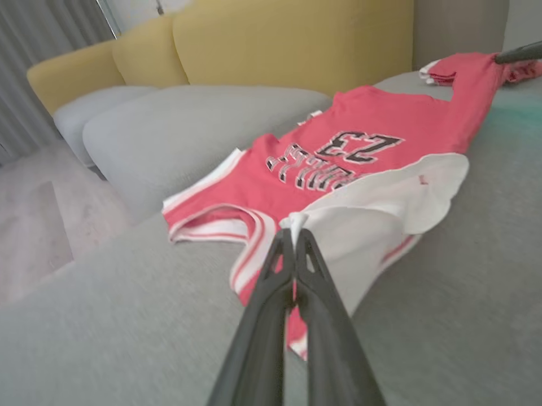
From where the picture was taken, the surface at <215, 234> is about 28.2 cm away.
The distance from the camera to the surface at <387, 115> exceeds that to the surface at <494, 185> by 15.6 cm.
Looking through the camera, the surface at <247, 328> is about 6.3 cm away.
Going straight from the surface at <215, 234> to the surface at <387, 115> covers 30.0 cm.
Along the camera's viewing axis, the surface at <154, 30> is 152.2 cm out.
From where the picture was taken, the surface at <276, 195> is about 30.3 cm away.
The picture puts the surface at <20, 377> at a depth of 21.5 cm.
